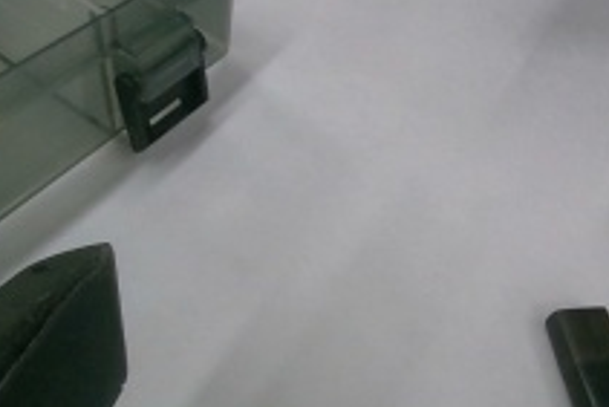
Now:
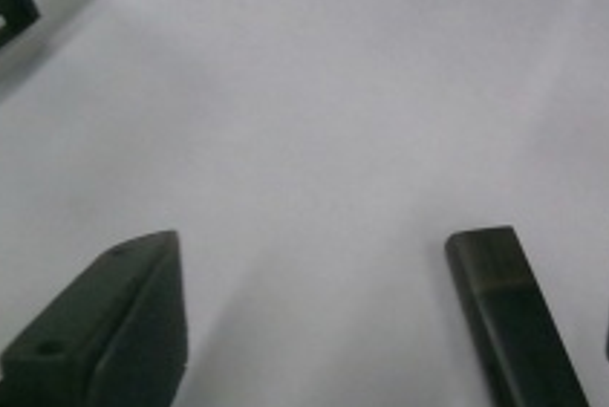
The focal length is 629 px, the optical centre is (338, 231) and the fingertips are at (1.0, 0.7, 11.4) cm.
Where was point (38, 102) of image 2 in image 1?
[204, 171]
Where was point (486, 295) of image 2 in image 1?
[585, 367]
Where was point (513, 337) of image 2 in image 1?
out of view
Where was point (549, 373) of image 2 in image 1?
out of view
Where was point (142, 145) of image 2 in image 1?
[290, 215]
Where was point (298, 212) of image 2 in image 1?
[421, 283]
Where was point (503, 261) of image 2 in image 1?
[599, 337]
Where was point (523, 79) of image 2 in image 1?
[603, 174]
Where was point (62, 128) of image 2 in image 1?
[224, 195]
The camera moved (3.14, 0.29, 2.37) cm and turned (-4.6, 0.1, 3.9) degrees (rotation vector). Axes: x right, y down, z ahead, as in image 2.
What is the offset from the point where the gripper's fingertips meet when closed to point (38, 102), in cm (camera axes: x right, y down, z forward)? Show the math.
In image 1: (204, 171)
Lens distortion: small
Without the rotation = (204, 171) rotated by (4.6, -0.1, -3.9) degrees = (196, 129)
Parallax in x = 196 - 38 = 158 px
Pixels from centre = 196 - 338 = -142 px
Depth = (focal length * move right - pixels from centre * move ahead) / parallax = (629 * 3.14 - (-142) * 2.37) / 158 = (1975.06 - (-336.54)) / 158 = 2311.6 / 158 = 14.6 cm
Right of the camera = (x - centre x) * depth / focal length = (38 - 338) * 14.6 / 629 = -7.0 cm
Down from the camera = (y - centre y) * depth / focal length = (102 - 231) * 14.6 / 629 = -3.0 cm
Offset = (right, down, depth) - fingertips = (-7.0, -3.0, 14.6) - (1.0, 0.7, 11.4) = (-8.0, -3.7, 3.2) cm
Would the fingertips close on that exact spot? no
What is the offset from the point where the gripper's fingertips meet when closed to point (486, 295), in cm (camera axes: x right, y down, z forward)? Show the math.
In image 1: (585, 367)
Lens distortion: small
Without the rotation = (585, 367) rotated by (4.6, -0.1, -3.9) degrees = (587, 298)
Parallax in x = 587 - 486 = 101 px
Pixels from centre = 587 - 338 = 249 px
Depth = (focal length * move right - pixels from centre * move ahead) / parallax = (629 * 3.14 - 249 * 2.37) / 101 = (1975.06 - 590.13) / 101 = 1384.93 / 101 = 13.7 cm
Right of the camera = (x - centre x) * depth / focal length = (486 - 338) * 13.7 / 629 = 3.2 cm
Down from the camera = (y - centre y) * depth / focal length = (295 - 231) * 13.7 / 629 = 1.4 cm
Offset = (right, down, depth) - fingertips = (3.2, 1.4, 13.7) - (1.0, 0.7, 11.4) = (2.2, 0.7, 2.3) cm
Would the fingertips close on that exact spot? no
